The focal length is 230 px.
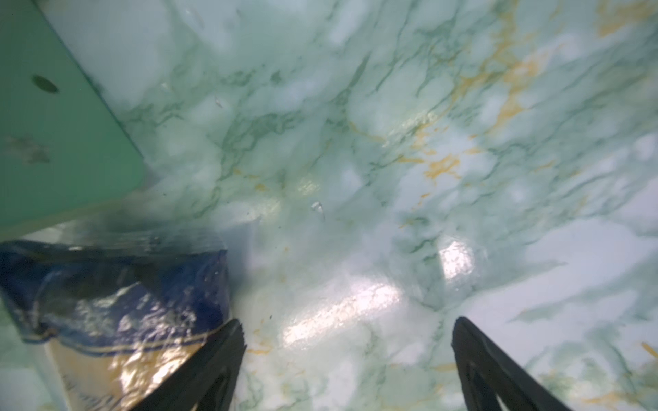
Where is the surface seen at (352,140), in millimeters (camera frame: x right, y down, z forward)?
(3, -21, 89)

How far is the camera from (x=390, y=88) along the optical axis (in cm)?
8.4

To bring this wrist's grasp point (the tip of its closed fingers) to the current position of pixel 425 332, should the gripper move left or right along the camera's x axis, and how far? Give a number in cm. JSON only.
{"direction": "right", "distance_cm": 3.9}

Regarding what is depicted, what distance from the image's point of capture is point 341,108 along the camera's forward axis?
0.284ft

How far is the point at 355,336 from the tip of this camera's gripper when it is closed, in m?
0.023

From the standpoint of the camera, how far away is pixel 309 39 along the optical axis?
8.1 centimetres

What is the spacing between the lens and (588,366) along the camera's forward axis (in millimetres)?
111

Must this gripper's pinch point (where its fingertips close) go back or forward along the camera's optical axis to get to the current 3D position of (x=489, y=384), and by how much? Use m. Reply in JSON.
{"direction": "back", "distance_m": 0.022}

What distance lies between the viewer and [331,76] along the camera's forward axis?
0.276 feet

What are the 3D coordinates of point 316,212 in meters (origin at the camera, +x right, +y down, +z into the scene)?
(-0.012, 0.005, 0.098)

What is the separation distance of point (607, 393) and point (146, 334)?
20.8 centimetres

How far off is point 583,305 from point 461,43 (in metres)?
0.118

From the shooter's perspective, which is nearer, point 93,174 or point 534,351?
point 93,174

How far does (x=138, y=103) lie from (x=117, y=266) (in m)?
0.058

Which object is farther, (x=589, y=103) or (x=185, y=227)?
(x=185, y=227)

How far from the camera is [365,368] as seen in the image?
11.8 cm

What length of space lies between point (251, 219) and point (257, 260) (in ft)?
0.062

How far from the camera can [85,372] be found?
0.265 feet

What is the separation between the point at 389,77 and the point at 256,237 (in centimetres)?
8.2

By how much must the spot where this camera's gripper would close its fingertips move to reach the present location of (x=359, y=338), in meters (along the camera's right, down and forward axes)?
(0.008, 0.014, 0.019)

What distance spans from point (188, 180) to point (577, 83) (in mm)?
152

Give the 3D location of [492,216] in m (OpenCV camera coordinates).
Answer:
(0.060, 0.007, 0.094)

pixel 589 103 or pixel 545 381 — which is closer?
pixel 589 103

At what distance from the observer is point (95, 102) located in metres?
0.086

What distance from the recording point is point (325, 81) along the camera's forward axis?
0.085m
